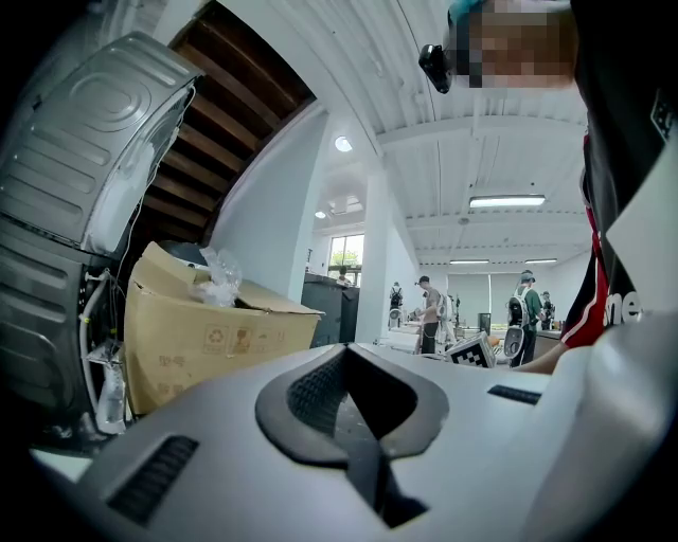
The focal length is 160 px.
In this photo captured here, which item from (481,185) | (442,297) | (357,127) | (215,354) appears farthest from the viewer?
(442,297)

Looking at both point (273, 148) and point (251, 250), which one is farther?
point (273, 148)

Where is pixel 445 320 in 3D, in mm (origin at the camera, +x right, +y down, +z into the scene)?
(1843, 909, 2455)

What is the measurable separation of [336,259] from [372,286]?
6.451 ft

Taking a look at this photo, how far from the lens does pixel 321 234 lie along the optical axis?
3.305m

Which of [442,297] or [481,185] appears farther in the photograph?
[442,297]

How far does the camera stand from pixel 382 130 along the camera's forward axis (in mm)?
1444

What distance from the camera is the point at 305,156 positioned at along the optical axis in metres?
1.036

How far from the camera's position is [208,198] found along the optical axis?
143.6 centimetres

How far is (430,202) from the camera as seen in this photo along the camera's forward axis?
8.497 feet

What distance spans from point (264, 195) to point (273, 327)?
3.951 feet

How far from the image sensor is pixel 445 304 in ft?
8.270

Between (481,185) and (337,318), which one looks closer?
(337,318)

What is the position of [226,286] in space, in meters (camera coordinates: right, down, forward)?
(-0.343, 0.053, 0.419)

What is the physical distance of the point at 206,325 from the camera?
272 millimetres

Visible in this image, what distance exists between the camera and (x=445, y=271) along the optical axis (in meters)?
4.168

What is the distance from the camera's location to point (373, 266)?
5.037 ft

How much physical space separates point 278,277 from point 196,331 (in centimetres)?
58.1

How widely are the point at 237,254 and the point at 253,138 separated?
3.763ft

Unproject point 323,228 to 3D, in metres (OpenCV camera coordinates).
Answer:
(-0.344, -0.825, 3.167)

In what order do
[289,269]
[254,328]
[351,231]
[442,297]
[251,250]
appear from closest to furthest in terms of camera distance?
[254,328]
[289,269]
[251,250]
[442,297]
[351,231]

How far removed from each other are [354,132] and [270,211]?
1.109m

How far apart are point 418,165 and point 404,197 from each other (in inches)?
30.85
